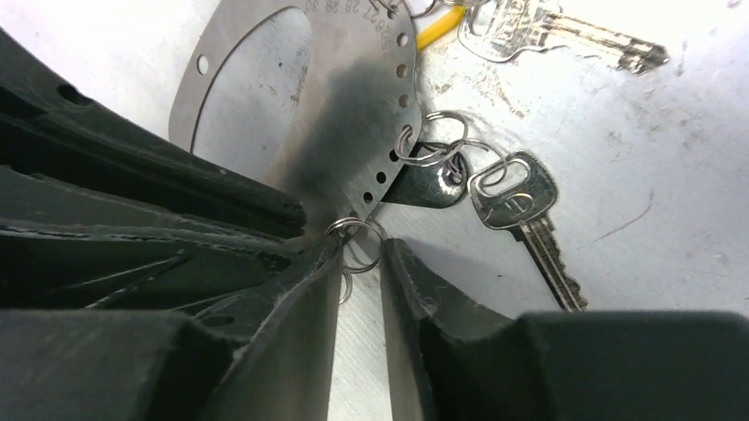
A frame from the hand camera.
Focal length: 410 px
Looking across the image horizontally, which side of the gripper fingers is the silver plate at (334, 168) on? left
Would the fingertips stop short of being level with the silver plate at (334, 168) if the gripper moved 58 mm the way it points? no
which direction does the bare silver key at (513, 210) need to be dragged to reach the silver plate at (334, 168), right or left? left
